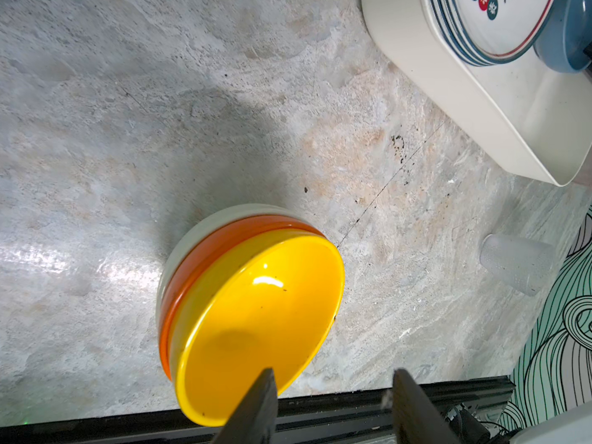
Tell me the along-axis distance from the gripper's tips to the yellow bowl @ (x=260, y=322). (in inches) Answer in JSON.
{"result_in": 3}

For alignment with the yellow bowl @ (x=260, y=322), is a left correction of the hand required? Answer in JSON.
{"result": true}

